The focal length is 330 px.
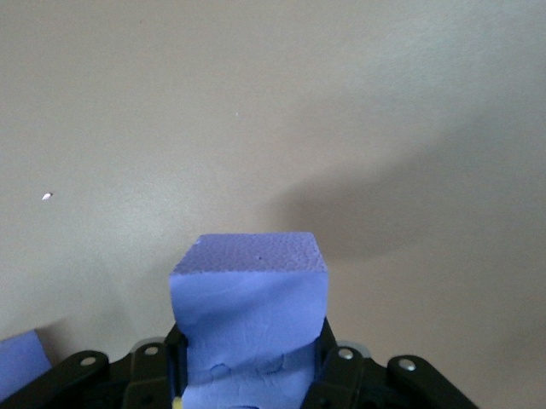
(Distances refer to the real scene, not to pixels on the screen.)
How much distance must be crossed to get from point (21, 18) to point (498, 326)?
0.439 m

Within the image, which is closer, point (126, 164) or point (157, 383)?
point (157, 383)

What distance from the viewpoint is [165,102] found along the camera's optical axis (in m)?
0.250

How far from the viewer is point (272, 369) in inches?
5.26

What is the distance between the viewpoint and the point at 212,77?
0.246 metres

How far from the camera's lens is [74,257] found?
0.272 m

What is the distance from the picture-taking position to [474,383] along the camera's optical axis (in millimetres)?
272

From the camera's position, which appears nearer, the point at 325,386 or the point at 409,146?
the point at 325,386

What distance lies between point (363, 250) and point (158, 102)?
19.4 cm

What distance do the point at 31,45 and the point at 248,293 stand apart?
26.4 cm

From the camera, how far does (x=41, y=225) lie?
0.269 m

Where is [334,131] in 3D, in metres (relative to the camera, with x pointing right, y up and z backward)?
(0.044, 0.057, -0.247)

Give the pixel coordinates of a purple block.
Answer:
(250, 311)

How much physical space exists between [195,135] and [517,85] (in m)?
0.238

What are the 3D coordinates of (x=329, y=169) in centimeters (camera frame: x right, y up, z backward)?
(4.1, 2.9, -25.2)

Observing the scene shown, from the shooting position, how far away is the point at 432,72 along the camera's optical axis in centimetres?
23.8

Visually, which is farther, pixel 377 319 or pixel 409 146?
pixel 377 319

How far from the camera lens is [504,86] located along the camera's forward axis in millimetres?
237
